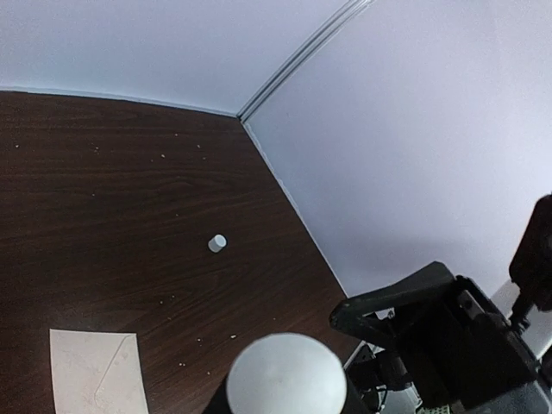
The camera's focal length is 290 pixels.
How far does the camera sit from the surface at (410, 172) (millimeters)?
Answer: 646 mm.
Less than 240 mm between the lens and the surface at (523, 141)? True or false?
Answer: False.
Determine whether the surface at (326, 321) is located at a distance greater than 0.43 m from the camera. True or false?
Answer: True.
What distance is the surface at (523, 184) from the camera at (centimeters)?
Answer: 49.6 cm.
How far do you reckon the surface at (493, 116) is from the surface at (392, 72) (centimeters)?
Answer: 27.1 cm.
